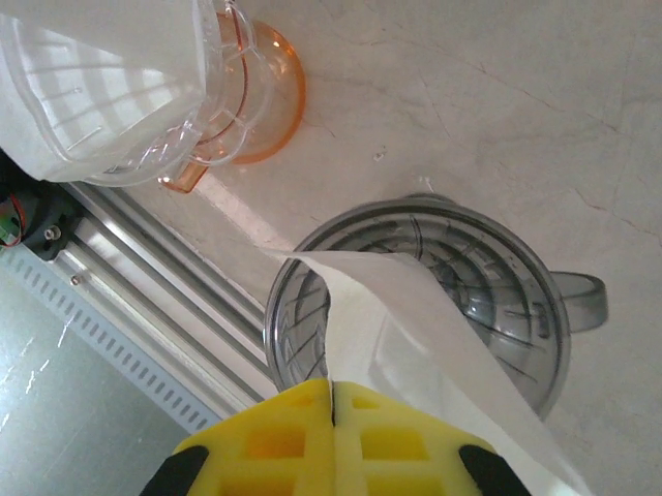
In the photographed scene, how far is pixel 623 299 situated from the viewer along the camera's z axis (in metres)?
0.299

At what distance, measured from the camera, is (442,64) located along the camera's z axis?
28.6 centimetres

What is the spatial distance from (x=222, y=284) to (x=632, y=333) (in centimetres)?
33.0

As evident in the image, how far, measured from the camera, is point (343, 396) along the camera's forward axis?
81 millimetres

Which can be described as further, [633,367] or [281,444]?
[633,367]

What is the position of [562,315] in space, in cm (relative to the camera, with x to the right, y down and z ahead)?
(7.6, 2.1, 13.1)

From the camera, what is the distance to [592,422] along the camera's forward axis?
1.069 ft

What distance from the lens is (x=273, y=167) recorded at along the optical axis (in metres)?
0.328

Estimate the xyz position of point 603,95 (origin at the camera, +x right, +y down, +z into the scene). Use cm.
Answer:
(18.7, -10.4, 27.1)

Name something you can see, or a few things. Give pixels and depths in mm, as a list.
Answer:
- smoky dripper (497, 274): 144 mm

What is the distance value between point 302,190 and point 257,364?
6.60 inches

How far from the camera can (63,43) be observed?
0.177 meters

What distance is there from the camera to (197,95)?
0.479 feet

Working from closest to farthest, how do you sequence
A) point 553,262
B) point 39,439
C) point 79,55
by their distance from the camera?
point 79,55
point 553,262
point 39,439

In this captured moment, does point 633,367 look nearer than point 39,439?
Yes

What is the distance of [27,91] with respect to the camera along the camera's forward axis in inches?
6.81

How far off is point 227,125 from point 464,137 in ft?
0.555

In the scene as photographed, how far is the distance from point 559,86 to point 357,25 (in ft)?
0.480
